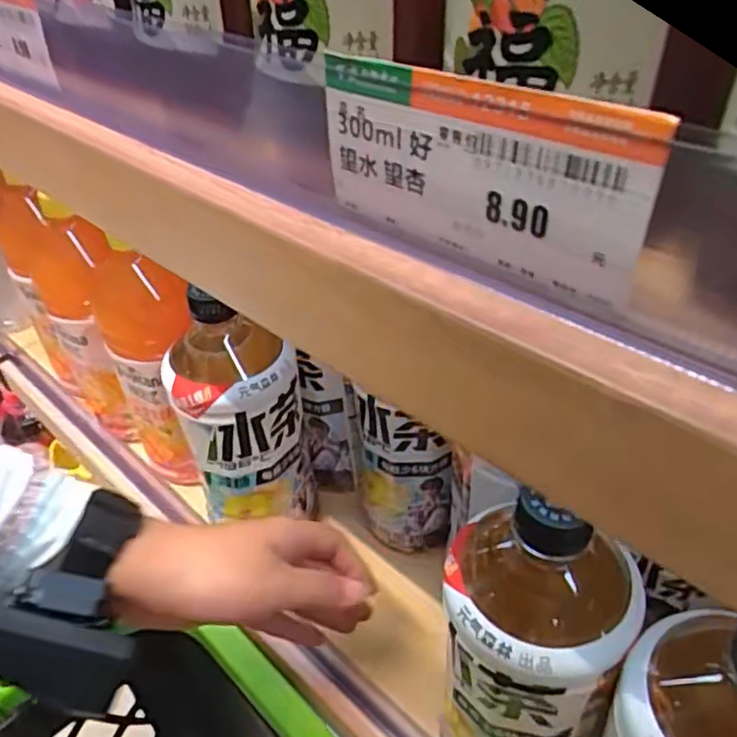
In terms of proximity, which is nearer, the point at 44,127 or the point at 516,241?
the point at 516,241

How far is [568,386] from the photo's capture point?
0.404 ft

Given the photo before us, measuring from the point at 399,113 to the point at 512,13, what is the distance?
0.103ft

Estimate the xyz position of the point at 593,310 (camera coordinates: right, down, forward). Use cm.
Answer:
(4.5, -1.2, 13.3)

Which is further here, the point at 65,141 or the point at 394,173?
the point at 65,141

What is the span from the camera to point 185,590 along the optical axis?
0.309 meters

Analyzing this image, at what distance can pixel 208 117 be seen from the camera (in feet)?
0.725

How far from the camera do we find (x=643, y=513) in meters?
0.124

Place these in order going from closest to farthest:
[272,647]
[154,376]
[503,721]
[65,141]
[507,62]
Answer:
[507,62] < [65,141] < [503,721] < [272,647] < [154,376]

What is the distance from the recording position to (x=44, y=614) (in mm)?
268

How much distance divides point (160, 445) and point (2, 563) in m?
0.271

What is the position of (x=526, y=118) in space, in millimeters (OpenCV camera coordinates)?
(30, -48, 126)

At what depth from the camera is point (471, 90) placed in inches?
5.15

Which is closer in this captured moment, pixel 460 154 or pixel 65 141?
pixel 460 154

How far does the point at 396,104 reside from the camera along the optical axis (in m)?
0.146

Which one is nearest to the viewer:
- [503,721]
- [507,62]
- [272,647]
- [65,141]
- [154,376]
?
[507,62]

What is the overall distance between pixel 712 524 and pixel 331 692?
0.371 metres

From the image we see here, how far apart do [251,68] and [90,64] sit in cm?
10.5

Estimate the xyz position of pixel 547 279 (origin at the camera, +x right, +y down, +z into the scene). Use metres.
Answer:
(0.038, -0.019, 0.139)

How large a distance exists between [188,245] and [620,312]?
0.134 m

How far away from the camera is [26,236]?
564 millimetres

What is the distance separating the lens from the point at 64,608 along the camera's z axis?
0.273m

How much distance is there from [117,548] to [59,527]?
2.7 cm
